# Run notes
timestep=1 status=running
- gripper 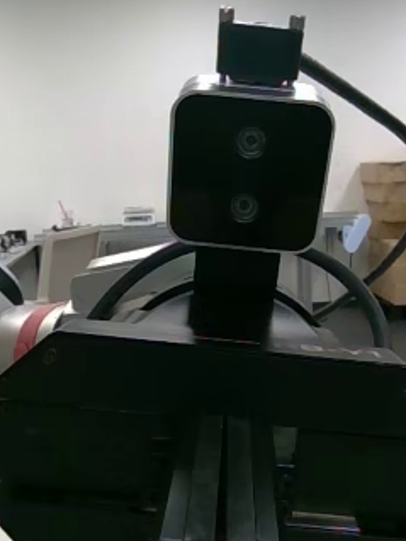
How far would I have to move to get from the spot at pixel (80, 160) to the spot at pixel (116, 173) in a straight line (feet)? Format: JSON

{"value_ft": 0.9}

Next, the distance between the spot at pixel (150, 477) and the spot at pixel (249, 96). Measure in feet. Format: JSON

{"value_ft": 0.3}

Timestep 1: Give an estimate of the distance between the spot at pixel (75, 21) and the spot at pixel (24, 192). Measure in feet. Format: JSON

{"value_ft": 4.4}

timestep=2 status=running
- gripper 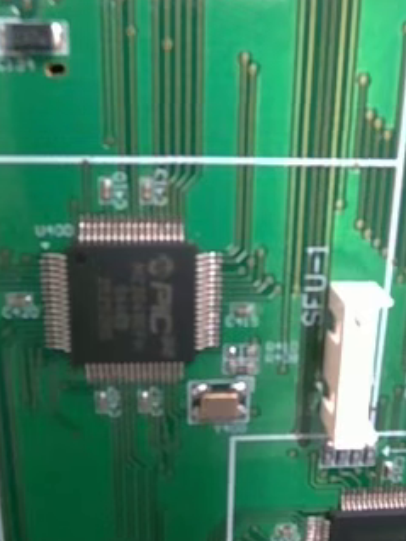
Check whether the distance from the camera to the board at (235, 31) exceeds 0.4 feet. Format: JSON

{"value": false}

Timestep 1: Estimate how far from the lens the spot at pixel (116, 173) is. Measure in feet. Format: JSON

{"value_ft": 17.0}

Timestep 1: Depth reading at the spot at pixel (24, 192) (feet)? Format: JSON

{"value_ft": 16.9}

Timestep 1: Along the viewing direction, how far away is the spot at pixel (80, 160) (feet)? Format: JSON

{"value_ft": 17.0}

